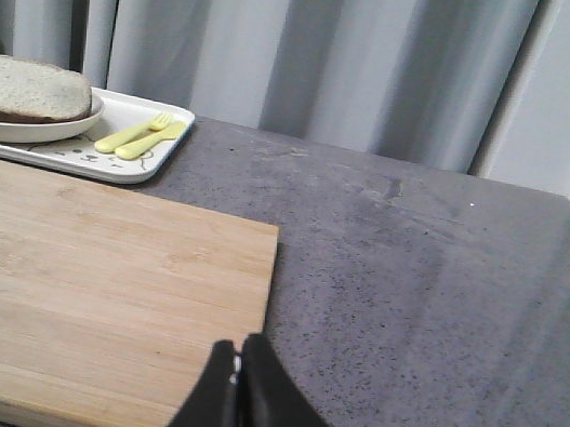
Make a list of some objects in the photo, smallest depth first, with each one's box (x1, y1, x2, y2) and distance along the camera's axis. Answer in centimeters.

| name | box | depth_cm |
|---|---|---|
| yellow plastic fork | [94, 112, 173, 154] | 55.3 |
| yellow plastic fork | [115, 121, 187, 160] | 55.7 |

